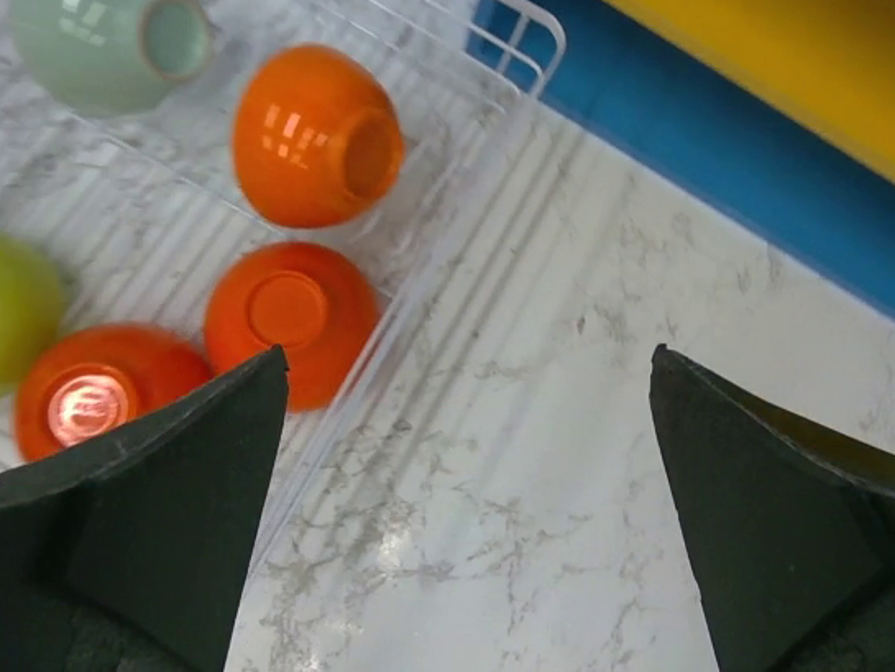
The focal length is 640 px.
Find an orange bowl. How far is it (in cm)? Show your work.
Location: (293, 294)
Endpoints: (222, 280), (356, 355)
Size in the image = sqrt((356 - 222)**2 + (355 - 280)**2) = 154 px
Actual size ~ 9.2 cm
Distance from the camera = focal length * actual size / size in the image = 640 * 9.2 / 154 = 38.2 cm
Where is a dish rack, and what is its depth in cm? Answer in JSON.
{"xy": [133, 202], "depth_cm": 44.6}
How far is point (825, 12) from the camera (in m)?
0.411
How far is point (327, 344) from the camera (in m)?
0.375
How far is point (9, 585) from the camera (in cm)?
6.1
